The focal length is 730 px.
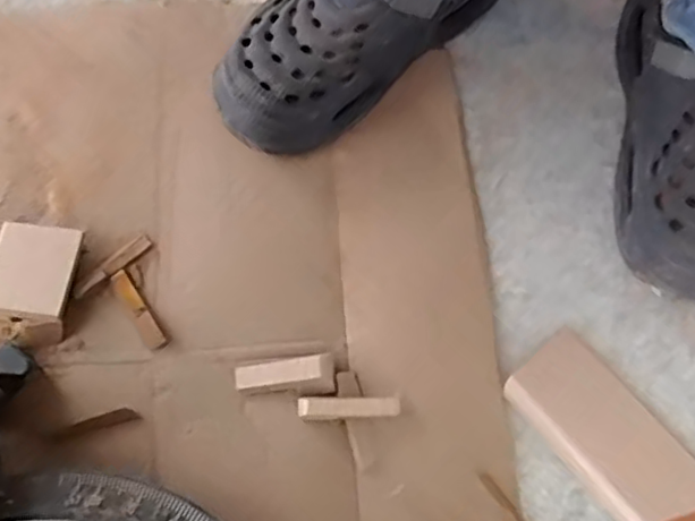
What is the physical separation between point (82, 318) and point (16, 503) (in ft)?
0.47

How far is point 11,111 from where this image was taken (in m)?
0.61

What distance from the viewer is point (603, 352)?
20.99 inches

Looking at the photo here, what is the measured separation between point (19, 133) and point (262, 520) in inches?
14.56

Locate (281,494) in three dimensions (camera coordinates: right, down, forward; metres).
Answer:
(-0.045, 0.159, 0.492)

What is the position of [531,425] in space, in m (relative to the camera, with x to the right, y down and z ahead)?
(0.129, 0.116, 0.512)

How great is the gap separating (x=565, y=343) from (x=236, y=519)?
0.26m

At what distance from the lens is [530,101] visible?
2.013 feet

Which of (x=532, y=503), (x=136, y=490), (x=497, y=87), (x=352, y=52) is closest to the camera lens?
(x=136, y=490)

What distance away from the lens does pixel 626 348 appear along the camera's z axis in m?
0.54

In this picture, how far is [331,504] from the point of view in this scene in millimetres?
488

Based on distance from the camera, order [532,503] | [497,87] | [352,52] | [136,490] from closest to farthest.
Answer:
[136,490]
[532,503]
[352,52]
[497,87]

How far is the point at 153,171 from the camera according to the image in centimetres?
58.7

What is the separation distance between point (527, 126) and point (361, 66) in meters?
0.15

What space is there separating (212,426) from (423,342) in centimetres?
16.4

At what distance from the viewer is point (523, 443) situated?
507 millimetres

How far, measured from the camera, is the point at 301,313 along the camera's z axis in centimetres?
54.9

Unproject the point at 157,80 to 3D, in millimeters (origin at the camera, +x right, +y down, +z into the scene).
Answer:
(-165, -155, 626)

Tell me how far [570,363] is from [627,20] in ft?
1.00

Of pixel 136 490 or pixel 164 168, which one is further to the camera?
pixel 164 168

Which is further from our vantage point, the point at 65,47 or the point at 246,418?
the point at 65,47

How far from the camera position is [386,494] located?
0.49 metres

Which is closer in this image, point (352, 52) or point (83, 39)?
point (352, 52)
